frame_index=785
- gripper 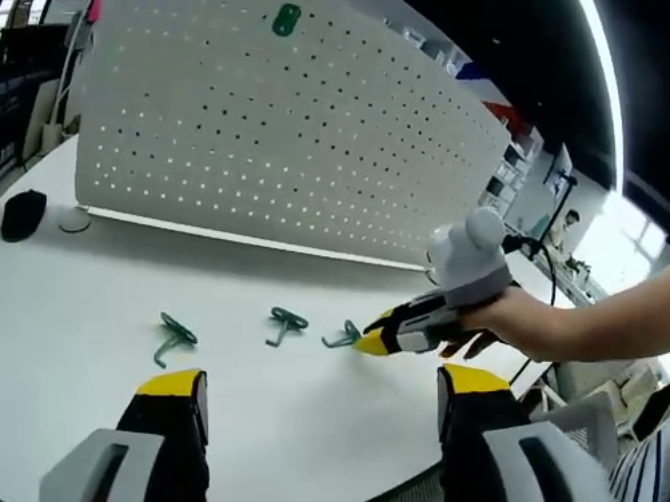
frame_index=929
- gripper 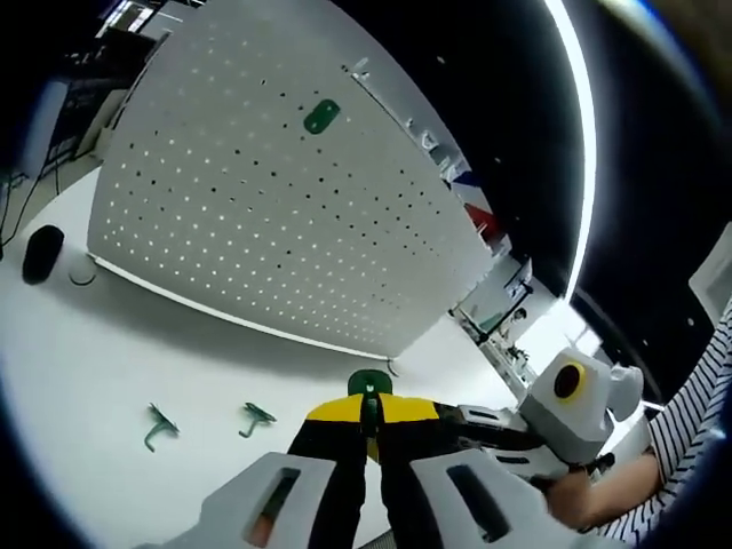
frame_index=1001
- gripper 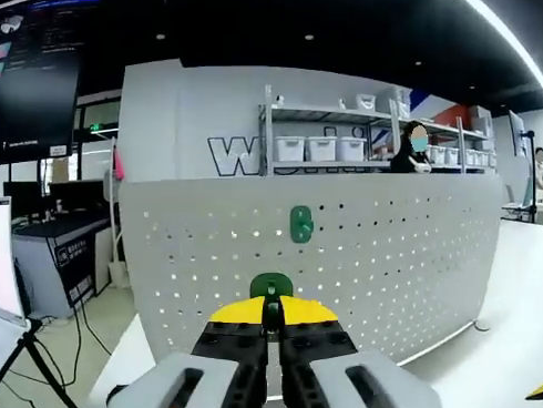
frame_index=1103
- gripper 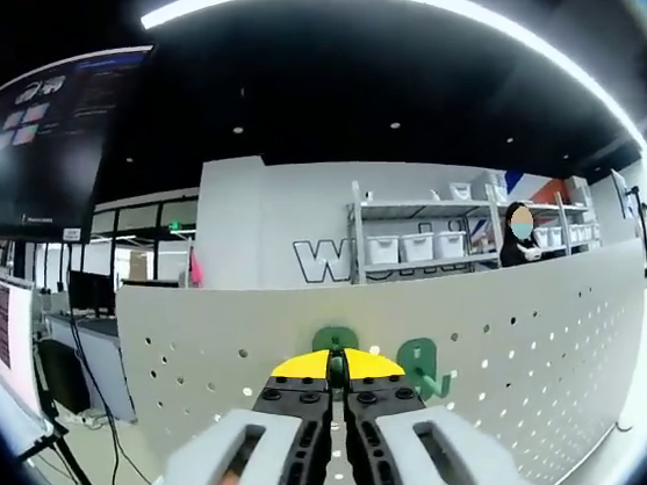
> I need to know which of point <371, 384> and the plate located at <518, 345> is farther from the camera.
The plate located at <518, 345> is further away.
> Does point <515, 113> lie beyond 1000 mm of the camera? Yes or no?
Yes
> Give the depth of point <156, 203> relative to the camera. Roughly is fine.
About 3238 mm.
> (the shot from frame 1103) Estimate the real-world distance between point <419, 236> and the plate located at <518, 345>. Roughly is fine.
Around 2113 mm, point to point.
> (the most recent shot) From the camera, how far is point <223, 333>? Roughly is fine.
Somewhere near 133 mm.
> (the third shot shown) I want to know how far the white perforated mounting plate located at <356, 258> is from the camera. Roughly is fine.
The camera is 289 mm from the white perforated mounting plate located at <356, 258>.
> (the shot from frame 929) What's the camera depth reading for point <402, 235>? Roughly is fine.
Roughly 371 mm from the viewpoint.
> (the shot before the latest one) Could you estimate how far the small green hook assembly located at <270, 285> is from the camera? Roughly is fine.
126 mm or so.
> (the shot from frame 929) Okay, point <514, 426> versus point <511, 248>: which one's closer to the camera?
It's point <514, 426>.
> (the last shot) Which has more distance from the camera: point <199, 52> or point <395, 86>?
The farther one is point <395, 86>.
